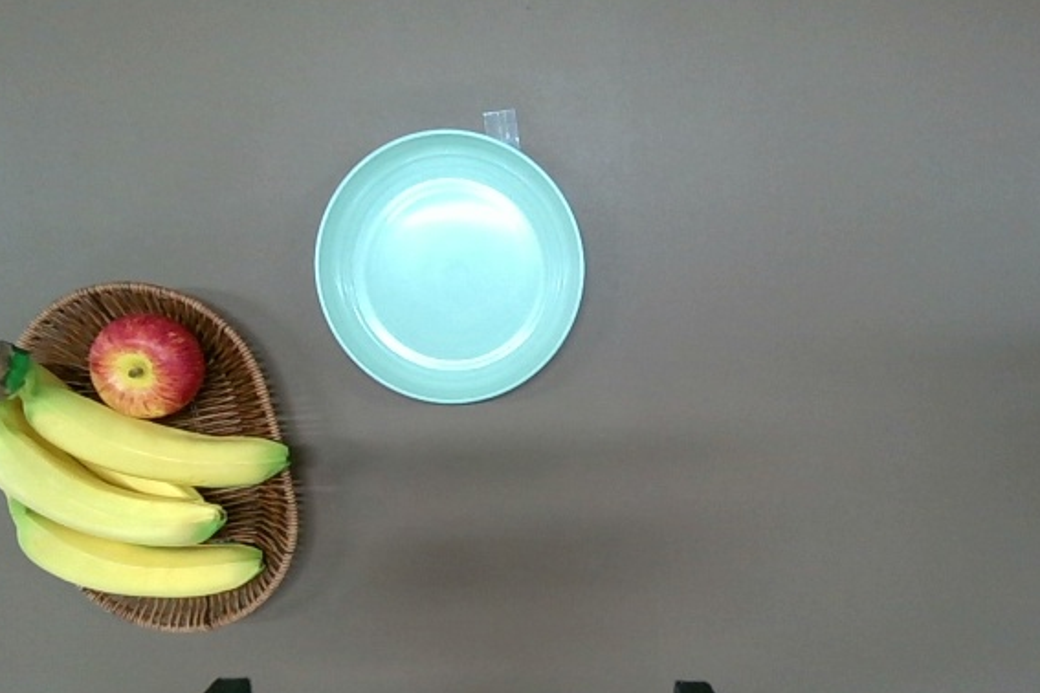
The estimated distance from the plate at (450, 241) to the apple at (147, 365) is 233 mm.
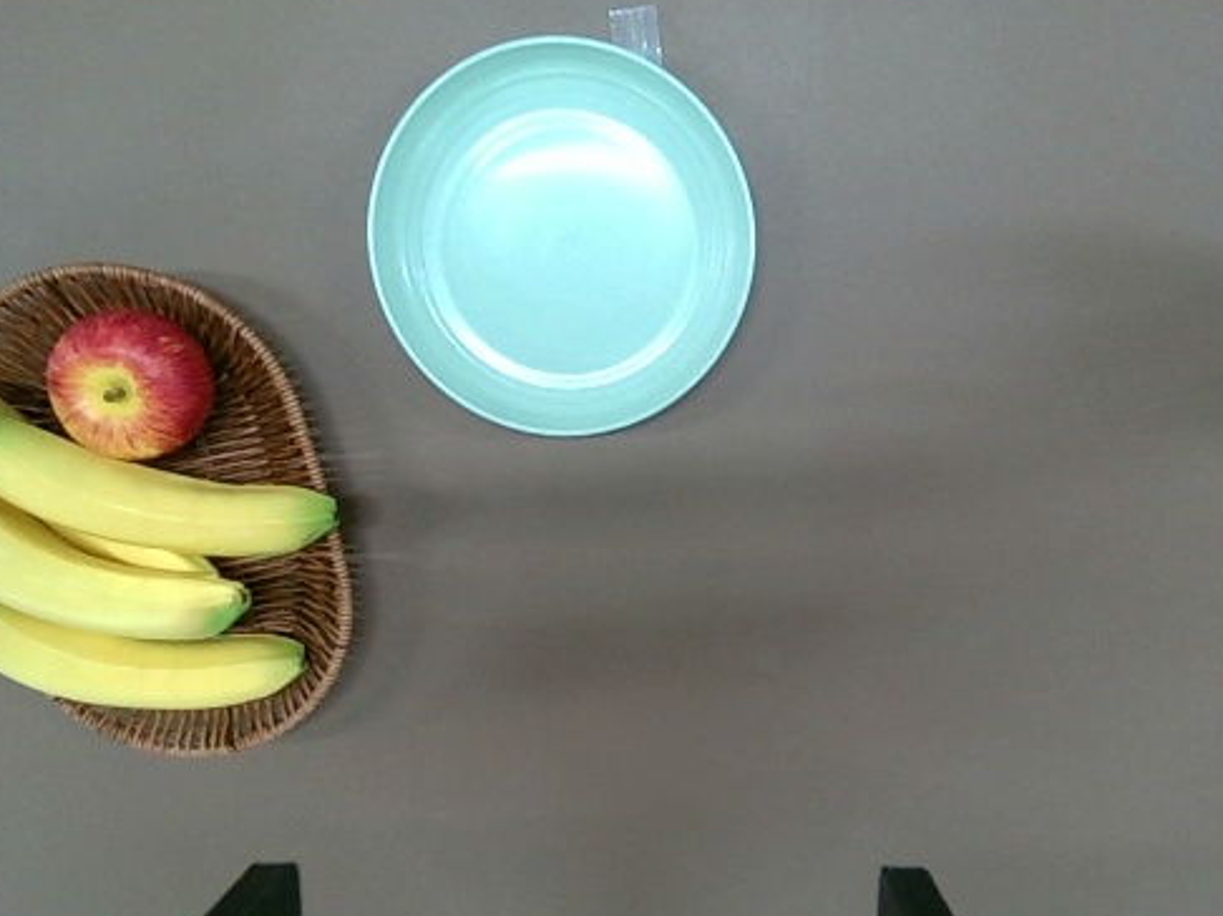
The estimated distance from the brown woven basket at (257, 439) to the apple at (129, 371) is 78 mm.
